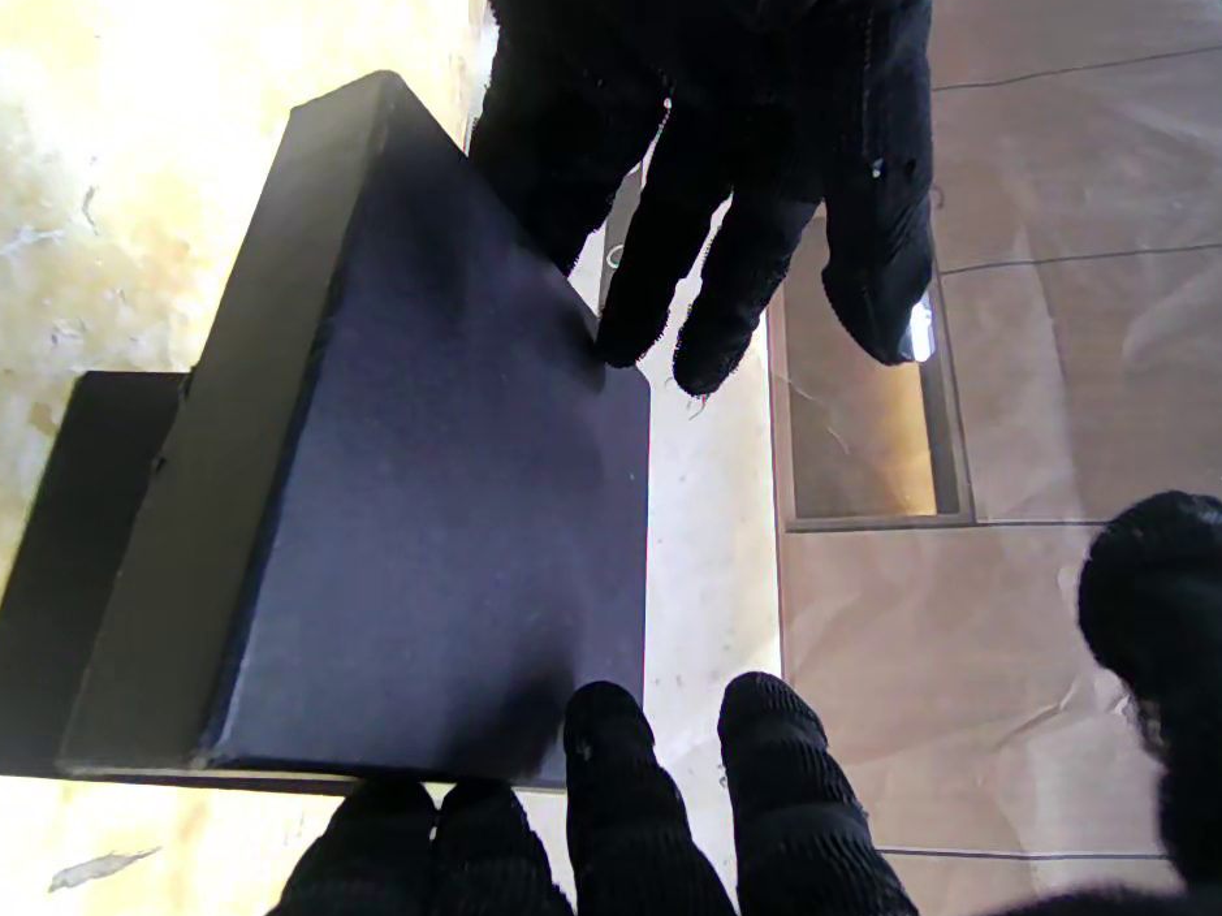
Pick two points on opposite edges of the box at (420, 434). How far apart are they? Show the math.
Real span ≈ 21.6 cm
Edge pixels: (64, 423), (646, 441)
Apparent span = √((646 − 64)² + (441 − 423)²) = 582 px
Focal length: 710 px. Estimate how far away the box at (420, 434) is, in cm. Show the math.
Distance from the camera = focal length × real span ÷ apparent span = 710 × 21.6 ÷ 582 = 26.4 cm
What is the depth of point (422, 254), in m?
0.132
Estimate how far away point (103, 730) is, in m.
0.088
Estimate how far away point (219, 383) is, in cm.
11.0
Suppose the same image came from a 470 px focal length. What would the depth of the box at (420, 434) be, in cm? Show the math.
Distance from the camera = focal length × real span ÷ apparent span = 470 × 21.6 ÷ 582 = 17.4 cm
